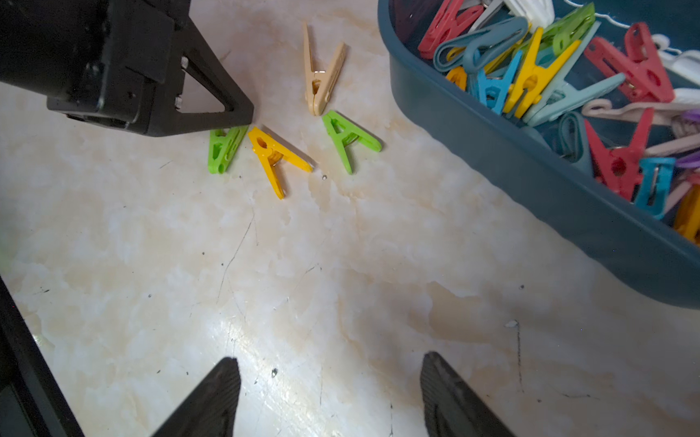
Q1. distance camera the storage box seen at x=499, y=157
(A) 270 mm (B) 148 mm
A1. B

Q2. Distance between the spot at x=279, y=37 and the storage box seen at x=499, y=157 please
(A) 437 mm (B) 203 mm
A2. B

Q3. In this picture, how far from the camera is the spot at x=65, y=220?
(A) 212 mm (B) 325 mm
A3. A

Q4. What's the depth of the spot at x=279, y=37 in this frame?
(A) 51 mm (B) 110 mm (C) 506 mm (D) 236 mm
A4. D

